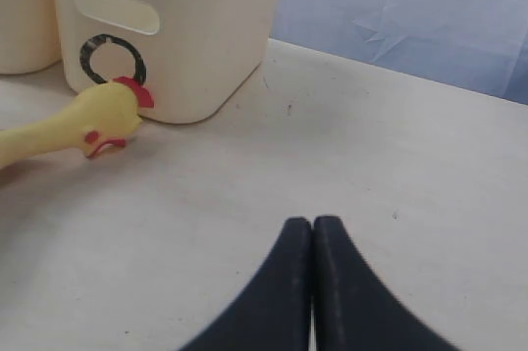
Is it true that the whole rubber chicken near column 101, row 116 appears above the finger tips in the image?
yes
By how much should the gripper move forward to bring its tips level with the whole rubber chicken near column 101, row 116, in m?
about 0.259m
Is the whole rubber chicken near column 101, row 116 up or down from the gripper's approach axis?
down
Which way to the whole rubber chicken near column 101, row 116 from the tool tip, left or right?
left
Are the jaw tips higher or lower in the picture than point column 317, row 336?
higher
